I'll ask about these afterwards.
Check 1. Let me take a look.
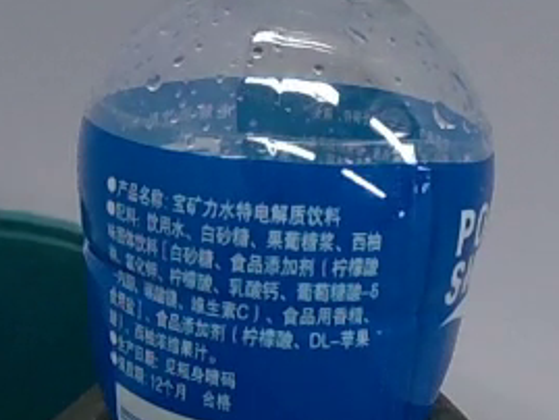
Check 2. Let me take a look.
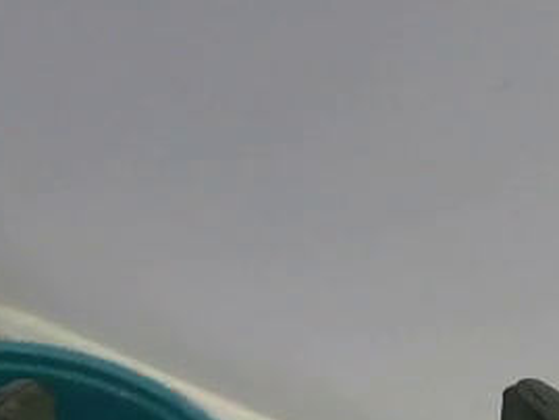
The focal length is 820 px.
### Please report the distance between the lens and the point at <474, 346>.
I'd estimate 54.9 cm.

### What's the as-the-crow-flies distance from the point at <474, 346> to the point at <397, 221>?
Estimated: 11.3 cm.

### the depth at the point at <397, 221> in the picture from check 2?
Somewhere near 50.8 cm.

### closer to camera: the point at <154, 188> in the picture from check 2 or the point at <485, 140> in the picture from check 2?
The point at <485, 140> in the picture from check 2 is closest.

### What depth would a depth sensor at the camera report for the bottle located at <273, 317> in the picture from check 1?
Approximately 9.7 cm.

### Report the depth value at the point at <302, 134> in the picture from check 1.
About 9.5 cm from the camera.

